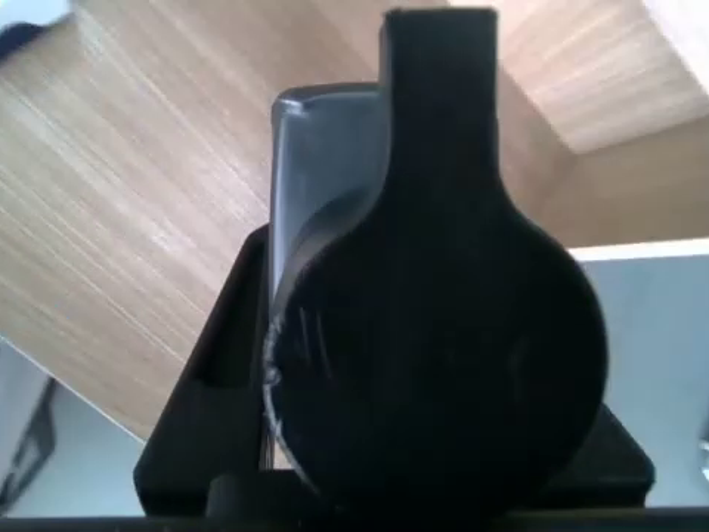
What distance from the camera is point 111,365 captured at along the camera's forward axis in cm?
33.6

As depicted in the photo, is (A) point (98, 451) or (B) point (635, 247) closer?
(B) point (635, 247)

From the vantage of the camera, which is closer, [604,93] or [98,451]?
[604,93]

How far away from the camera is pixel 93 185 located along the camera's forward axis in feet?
1.099

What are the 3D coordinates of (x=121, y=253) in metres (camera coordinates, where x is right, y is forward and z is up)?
(-0.171, 0.341, 0.009)

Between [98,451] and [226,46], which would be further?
[98,451]

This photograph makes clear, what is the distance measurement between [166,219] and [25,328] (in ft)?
0.403

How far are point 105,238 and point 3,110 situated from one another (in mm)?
111

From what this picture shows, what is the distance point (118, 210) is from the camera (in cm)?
34.2

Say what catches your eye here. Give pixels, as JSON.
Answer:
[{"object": "bottle", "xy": [318, 192]}]

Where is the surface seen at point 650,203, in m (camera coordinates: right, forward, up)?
(0.237, 0.408, 0.051)

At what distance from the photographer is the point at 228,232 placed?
374 millimetres

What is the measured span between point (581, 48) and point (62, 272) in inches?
18.07

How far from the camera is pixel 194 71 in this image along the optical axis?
0.368 meters

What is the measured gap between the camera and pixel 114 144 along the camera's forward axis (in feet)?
1.121

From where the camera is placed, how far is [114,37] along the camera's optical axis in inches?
13.56

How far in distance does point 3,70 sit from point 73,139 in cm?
6.3

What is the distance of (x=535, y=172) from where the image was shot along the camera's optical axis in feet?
1.665
